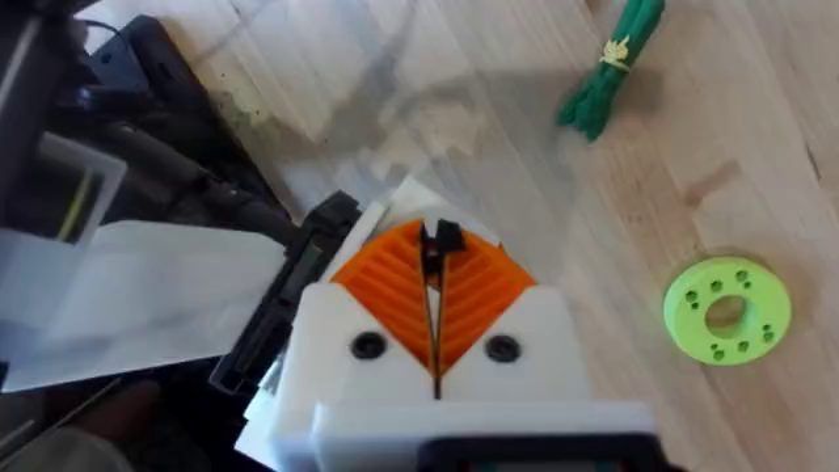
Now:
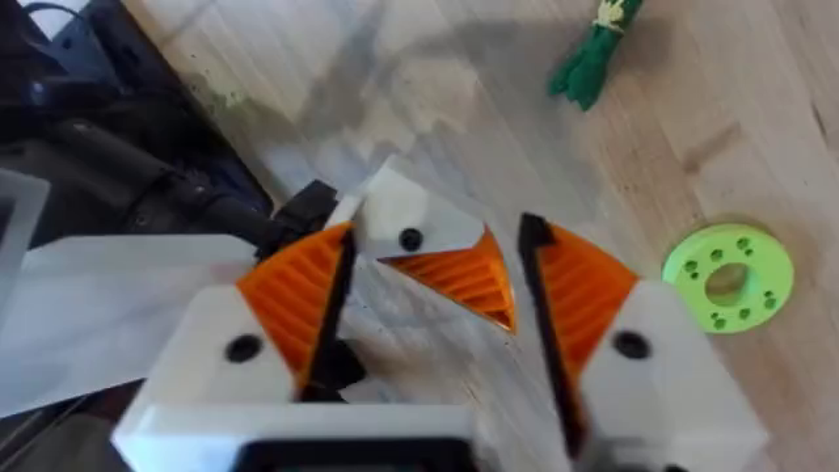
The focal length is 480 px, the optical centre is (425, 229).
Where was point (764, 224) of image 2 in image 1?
[763, 259]
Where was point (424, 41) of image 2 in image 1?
[441, 72]
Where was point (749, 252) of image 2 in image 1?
[747, 285]
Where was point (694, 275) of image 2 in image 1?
[694, 306]
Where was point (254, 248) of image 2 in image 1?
[284, 248]
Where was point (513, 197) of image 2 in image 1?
[519, 220]
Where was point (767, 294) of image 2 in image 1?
[765, 327]
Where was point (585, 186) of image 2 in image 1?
[589, 215]
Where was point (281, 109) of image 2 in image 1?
[302, 129]
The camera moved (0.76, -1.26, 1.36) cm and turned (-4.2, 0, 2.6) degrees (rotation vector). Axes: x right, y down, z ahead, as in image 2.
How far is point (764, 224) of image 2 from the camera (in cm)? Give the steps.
Match in image 1: (763, 259)
Lens distortion: small
Without the rotation = (763, 259) rotated by (4.2, 0, -2.6) degrees = (763, 208)
Parallax in y = 208 − 224 = -16 px
Pixels from centre = 208 − 229 = -21 px
Depth = (focal length × move down − pixels from centre × move ahead) ÷ parallax = (480 × (-1.26) − (-21) × 1.36) ÷ (-16) = (-604.8 − (-28.56)) ÷ (-16) = -576.24 ÷ (-16) = 36.0 cm
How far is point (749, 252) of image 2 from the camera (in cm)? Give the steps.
Match in image 1: (747, 285)
Lens distortion: small
Without the rotation = (747, 285) rotated by (4.2, 0, -2.6) degrees = (747, 235)
Parallax in y = 235 − 252 = -17 px
Pixels from centre = 235 − 229 = 6 px
Depth = (focal length × move down − pixels from centre × move ahead) ÷ parallax = (480 × (-1.26) − 6 × 1.36) ÷ (-17) = (-604.8 − 8.16) ÷ (-17) = -612.96 ÷ (-17) = 36.1 cm
